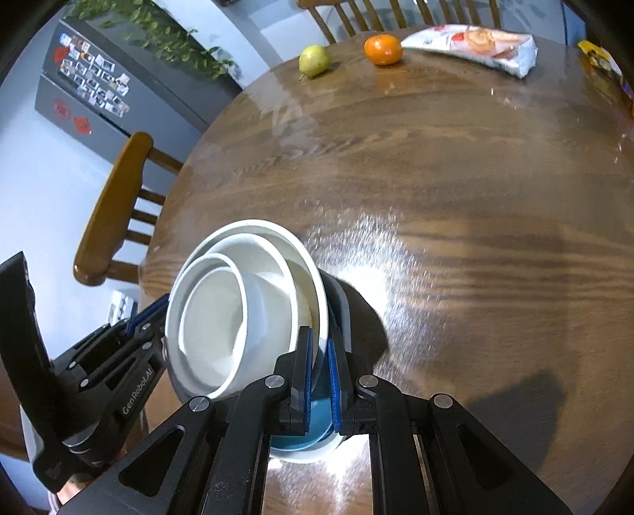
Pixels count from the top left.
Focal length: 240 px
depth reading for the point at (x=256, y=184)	28.8 cm.
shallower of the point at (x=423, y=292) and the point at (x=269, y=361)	The point at (x=269, y=361).
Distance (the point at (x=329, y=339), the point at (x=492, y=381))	11.9 cm.
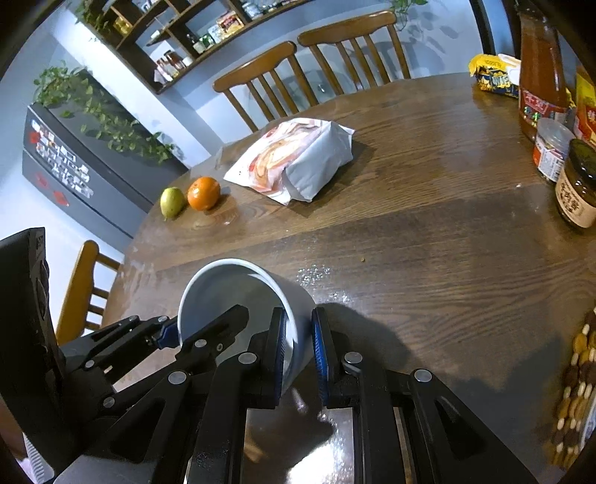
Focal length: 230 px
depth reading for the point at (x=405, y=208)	20.3 cm.
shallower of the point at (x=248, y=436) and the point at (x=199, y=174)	The point at (x=248, y=436).
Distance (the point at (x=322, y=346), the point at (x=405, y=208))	17.2 cm.
